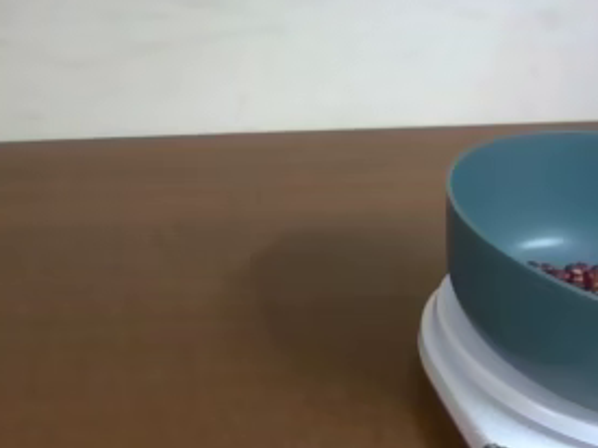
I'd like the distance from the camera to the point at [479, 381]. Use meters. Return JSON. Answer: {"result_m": 0.335}
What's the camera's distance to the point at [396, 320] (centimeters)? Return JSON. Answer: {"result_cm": 41.9}
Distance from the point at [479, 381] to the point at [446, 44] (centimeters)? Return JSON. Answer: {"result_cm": 38.9}
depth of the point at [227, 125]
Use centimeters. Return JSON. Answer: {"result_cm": 63.2}
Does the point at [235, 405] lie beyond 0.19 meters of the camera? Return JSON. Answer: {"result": true}
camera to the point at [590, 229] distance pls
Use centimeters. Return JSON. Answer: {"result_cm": 41.1}
